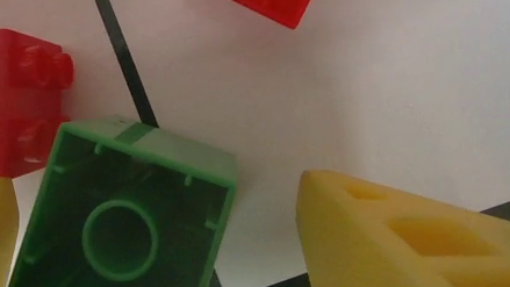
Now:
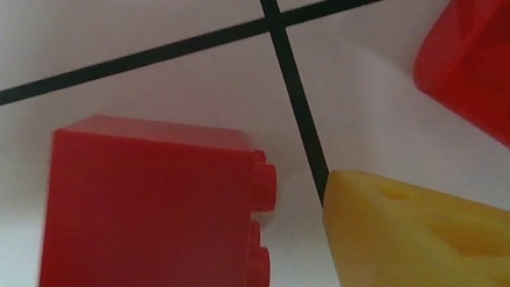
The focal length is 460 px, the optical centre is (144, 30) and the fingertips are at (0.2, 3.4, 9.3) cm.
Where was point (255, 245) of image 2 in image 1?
[48, 116]
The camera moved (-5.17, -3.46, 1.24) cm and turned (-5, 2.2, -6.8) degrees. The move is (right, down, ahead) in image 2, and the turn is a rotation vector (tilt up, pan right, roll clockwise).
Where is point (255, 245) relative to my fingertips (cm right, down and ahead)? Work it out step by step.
In image 1: (48, 116)
Lens distortion: small
Corrected for the turn = (48, 116) rotated by (5, -2.2, 6.8) degrees = (23, 63)
Shift in x = 23 - 255 = -232 px
Pixels from centre = 23 - 144 = -121 px
Depth = (focal length * move right - pixels from centre * move ahead) / shift = (460 * (-5.17) - (-121) * 1.24) / (-232) = (-2378.2 - (-150.04)) / (-232) = -2228.16 / (-232) = 9.6 cm
Right of the camera = (x - centre x) * depth / focal length = (255 - 144) * 9.6 / 460 = 2.3 cm
Down from the camera = (y - centre y) * depth / focal length = (245 - 30) * 9.6 / 460 = 4.5 cm
Offset = (right, down, depth) - fingertips = (2.3, 4.5, 9.6) - (0.2, 3.4, 9.3) = (2.1, 1.1, 0.3) cm
Is that point where the fingertips would close? maybe
